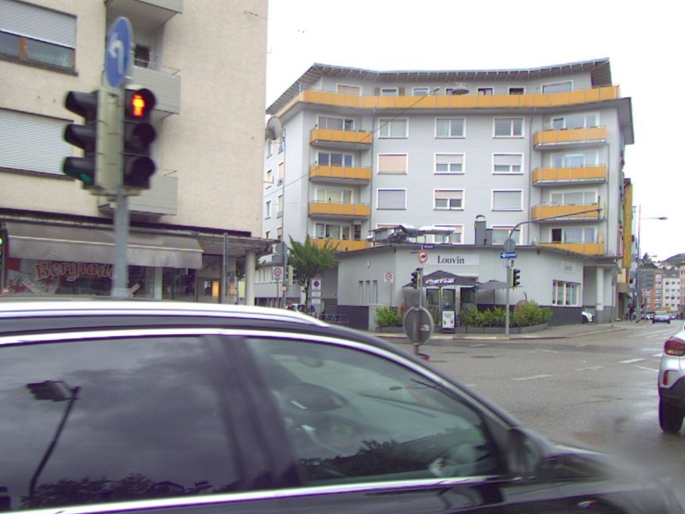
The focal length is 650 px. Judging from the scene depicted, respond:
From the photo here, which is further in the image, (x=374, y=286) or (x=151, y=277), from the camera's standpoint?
(x=374, y=286)

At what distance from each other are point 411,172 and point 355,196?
4770mm

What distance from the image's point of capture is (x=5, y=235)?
51.7ft

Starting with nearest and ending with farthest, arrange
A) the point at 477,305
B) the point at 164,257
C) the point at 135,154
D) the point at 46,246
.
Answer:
the point at 135,154 → the point at 46,246 → the point at 164,257 → the point at 477,305

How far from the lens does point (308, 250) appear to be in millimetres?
41702

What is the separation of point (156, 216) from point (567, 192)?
1636 inches

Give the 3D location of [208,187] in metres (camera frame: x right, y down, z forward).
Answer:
(-4.30, -2.14, 20.66)

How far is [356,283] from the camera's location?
42318 millimetres

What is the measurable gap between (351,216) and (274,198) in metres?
8.31

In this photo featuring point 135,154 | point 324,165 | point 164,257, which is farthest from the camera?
point 324,165

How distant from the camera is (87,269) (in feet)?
61.2

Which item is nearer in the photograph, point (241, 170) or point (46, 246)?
point (46, 246)

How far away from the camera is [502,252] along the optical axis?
32741 mm

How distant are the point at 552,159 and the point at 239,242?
44161mm

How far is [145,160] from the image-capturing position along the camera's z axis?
5.51 m

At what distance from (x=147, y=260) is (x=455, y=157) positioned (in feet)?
128

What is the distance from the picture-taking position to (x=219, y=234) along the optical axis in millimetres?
20911

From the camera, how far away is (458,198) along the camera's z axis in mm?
54485

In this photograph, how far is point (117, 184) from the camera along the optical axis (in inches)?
211

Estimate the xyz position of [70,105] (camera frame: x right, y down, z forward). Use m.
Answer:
(-2.33, -1.25, 5.39)

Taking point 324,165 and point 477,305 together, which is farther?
point 324,165

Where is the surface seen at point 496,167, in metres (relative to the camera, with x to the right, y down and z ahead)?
(12.02, -6.78, 54.75)

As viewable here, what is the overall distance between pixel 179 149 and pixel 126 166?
50.1ft
